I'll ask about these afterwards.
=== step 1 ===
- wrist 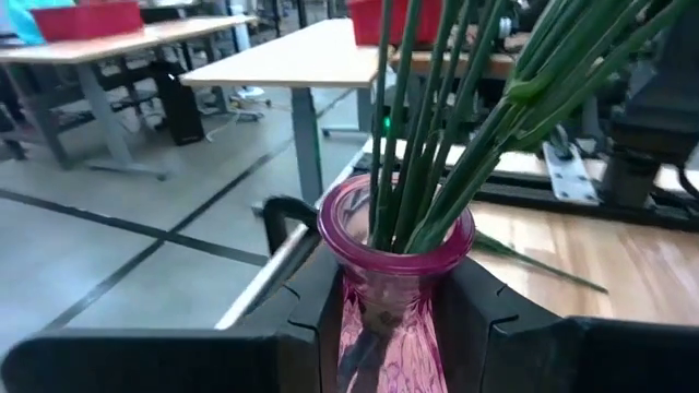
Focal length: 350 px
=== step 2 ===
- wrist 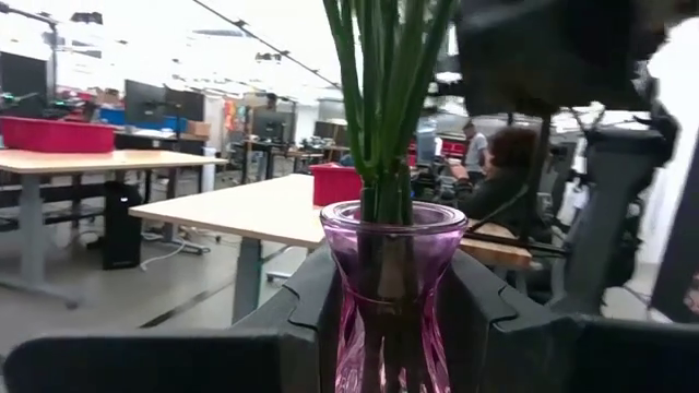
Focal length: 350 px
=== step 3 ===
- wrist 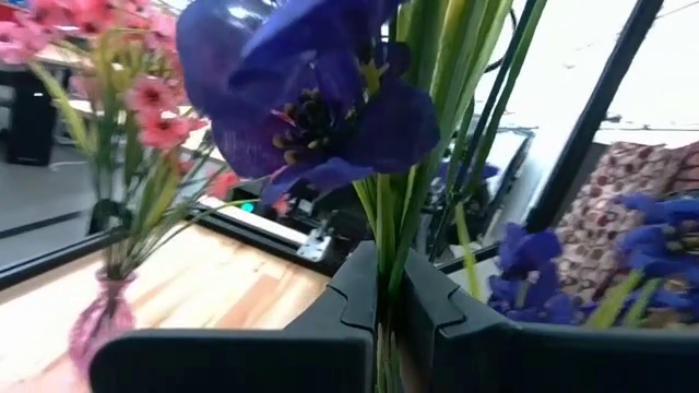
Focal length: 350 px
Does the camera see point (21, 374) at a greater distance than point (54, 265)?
No.

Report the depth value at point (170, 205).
About 1.2ft.

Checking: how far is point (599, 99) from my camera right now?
About 2.1ft.

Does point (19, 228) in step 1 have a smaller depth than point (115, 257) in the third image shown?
No.

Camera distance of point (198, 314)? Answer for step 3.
About 1.7ft.

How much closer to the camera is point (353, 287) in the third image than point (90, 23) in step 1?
7.3ft.

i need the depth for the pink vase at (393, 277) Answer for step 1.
About 0.3ft.

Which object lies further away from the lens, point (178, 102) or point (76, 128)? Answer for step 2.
Point (178, 102).

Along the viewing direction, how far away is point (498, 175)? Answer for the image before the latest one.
About 6.4ft.

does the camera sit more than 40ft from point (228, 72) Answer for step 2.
No.

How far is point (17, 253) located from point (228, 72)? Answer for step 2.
About 10.4ft.

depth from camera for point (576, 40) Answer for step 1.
About 0.2ft.

